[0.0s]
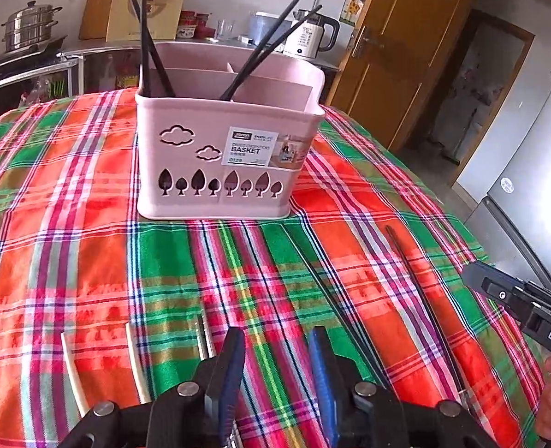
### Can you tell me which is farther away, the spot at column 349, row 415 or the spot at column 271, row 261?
the spot at column 271, row 261

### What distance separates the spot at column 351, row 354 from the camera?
about 0.186 meters

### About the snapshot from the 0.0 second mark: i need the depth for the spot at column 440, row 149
about 3.223 meters

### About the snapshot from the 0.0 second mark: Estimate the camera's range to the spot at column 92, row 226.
about 0.205 meters

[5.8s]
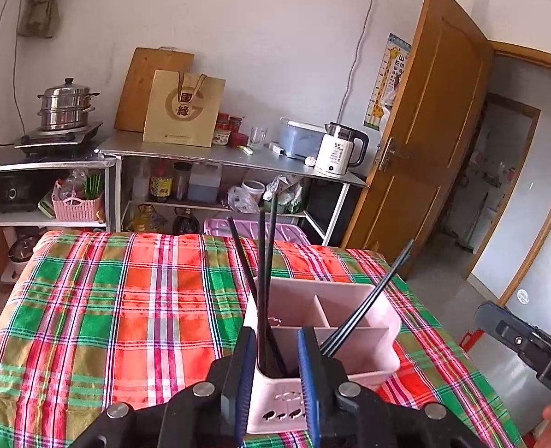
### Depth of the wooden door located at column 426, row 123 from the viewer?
about 1.306 meters

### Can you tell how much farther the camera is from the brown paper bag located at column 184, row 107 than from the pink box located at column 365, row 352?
about 0.823 meters

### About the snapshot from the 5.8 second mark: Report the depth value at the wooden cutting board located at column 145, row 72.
about 1.149 meters

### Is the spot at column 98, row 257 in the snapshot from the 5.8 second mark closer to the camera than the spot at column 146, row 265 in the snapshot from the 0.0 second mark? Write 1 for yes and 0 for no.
0

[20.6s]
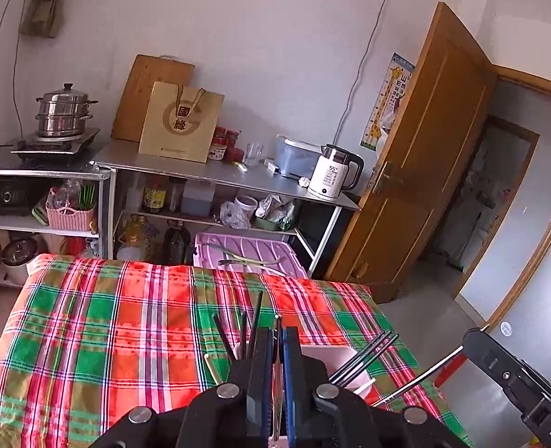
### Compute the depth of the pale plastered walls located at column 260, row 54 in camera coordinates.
about 1.298 meters

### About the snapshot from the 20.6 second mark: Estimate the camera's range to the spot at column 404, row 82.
about 1.564 meters

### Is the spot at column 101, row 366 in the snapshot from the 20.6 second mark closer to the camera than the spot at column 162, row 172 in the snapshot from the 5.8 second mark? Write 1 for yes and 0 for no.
1

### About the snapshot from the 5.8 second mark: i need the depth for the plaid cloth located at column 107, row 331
about 0.298 meters

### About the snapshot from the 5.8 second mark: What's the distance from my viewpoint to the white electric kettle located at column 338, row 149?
about 1.209 meters

